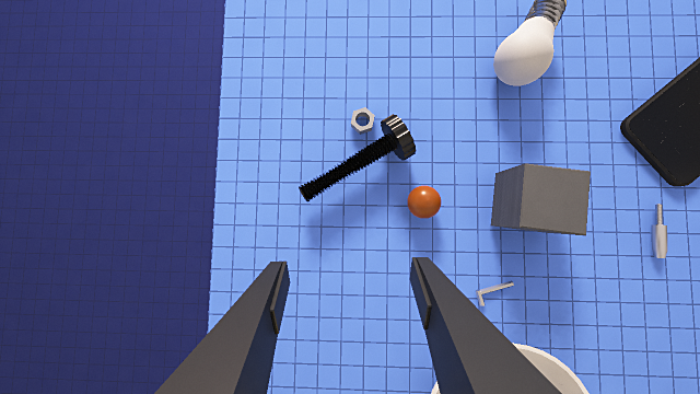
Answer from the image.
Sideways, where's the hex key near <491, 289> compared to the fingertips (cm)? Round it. right 12 cm
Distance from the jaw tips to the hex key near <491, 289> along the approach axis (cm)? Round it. ~6 cm
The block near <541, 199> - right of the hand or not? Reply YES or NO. YES
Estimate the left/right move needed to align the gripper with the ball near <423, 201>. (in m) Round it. right 0.06 m
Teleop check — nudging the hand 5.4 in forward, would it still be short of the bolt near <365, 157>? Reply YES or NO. NO
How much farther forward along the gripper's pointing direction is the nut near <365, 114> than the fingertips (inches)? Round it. ~6 in
